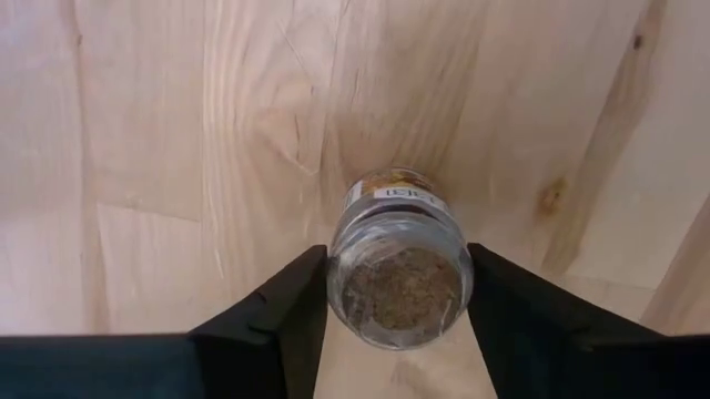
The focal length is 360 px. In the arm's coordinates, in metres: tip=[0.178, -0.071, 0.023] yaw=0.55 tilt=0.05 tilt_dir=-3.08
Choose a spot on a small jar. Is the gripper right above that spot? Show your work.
Small jar: pixel (401, 267)
Going straight down, the gripper lands at: (391, 265)
Gap right in the image ≈ 0.001 m
Gap up in the image ≈ 0.010 m
Image right, in the arm's axes = (cos(yaw), sin(yaw)) = (cos(0.55), sin(0.55)) = (0.853, 0.523)
Image up, in the arm's axes = (-sin(yaw), cos(yaw)) = (-0.523, 0.853)
Move = gap right × image right + gap up × image up = 0.001 × (0.853, 0.523) + 0.010 × (-0.523, 0.853) = (-0.004, 0.009) m
Target = tip + move = (0.178, -0.071) + (-0.004, 0.009) = (0.174, -0.062) m
Distance to move = √((-0.004)² + 0.009²) = 0.010 m
Lined up (within 0.02 m)? 0.010 < 0.02, so yes
